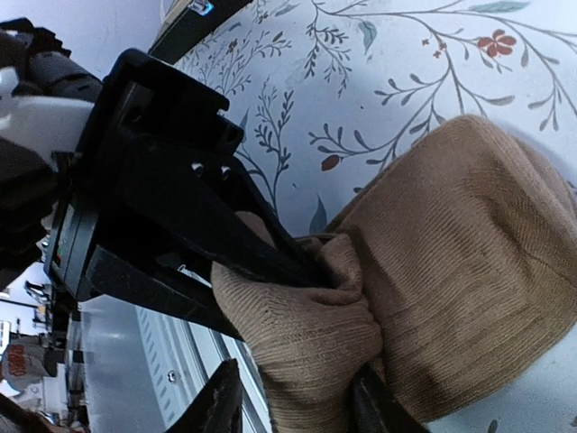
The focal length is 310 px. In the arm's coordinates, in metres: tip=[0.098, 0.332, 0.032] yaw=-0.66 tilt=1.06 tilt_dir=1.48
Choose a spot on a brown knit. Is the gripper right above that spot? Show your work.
Brown knit: at (460, 236)
Where the gripper would land: (294, 371)
Offset right in the picture: about 0.056 m
Offset up in the picture: about 0.036 m
Picture right, in the arm's axes = (cos(yaw), sin(yaw)) = (cos(-0.66), sin(-0.66)) = (0.790, -0.613)
Picture up, in the arm's axes = (-sin(yaw), cos(yaw)) = (0.613, 0.790)
Move = offset right * picture right + offset up * picture up = 0.056 * (0.790, -0.613) + 0.036 * (0.613, 0.790) = (0.066, -0.006) m
Target = tip + move = (0.098, 0.332) + (0.066, -0.006) = (0.164, 0.326) m
Length of the move = sqrt(0.066^2 + (-0.006)^2) = 0.066 m
Lined up (within 0.02 m)? 0.066 >= 0.02, so no
